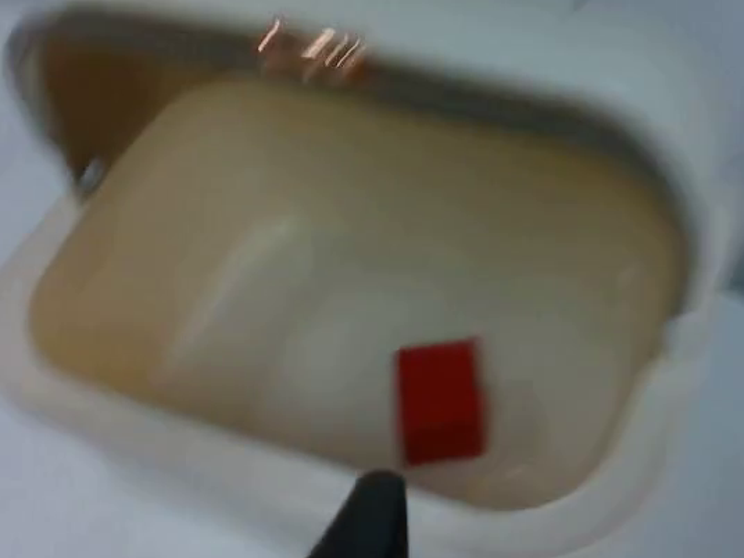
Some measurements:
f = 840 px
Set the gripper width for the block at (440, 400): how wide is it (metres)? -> 0.050 metres
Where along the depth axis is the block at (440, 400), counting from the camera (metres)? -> 0.495 metres
